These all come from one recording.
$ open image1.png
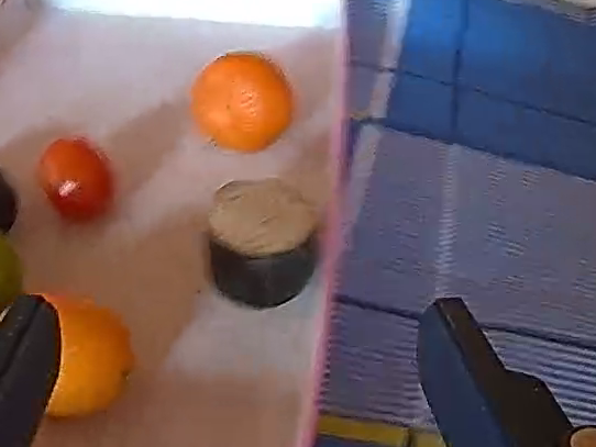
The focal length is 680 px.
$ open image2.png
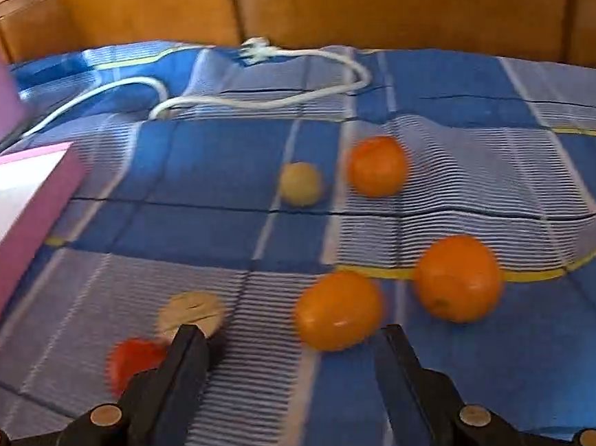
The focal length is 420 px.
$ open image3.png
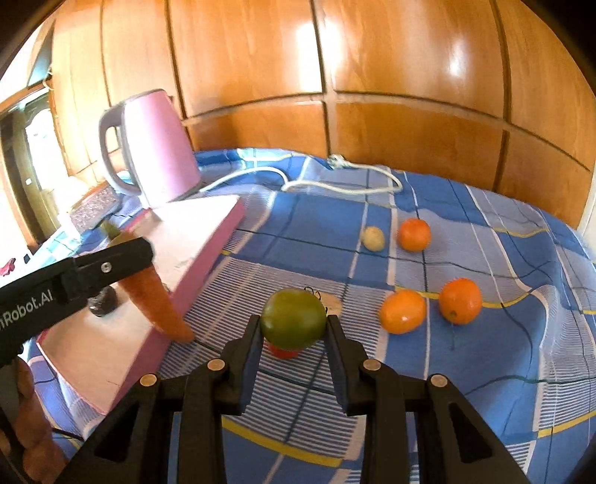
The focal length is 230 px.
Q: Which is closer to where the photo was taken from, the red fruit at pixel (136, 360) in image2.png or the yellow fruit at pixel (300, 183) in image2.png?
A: Going with the red fruit.
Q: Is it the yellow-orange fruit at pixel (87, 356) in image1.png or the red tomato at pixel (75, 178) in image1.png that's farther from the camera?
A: The red tomato.
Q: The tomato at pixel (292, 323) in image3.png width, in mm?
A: 34 mm
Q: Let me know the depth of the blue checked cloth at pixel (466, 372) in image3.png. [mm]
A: The depth is 121 mm.
